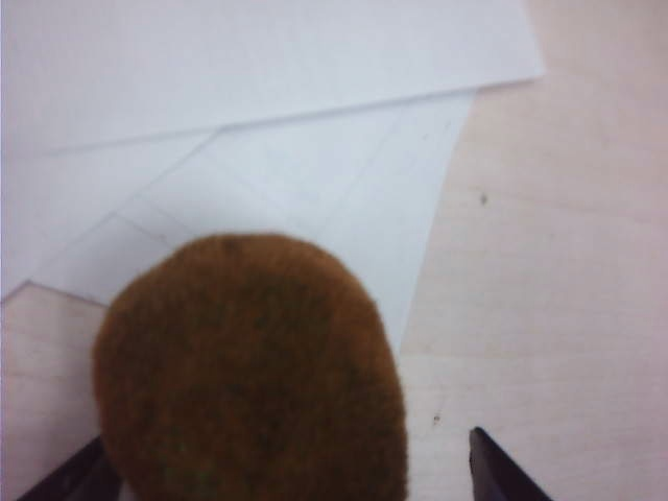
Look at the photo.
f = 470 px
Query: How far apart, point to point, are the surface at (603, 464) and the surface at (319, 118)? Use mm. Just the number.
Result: 143
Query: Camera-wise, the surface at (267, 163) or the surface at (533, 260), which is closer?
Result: surface at (267, 163)
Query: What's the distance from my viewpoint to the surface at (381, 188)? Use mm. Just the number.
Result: 142
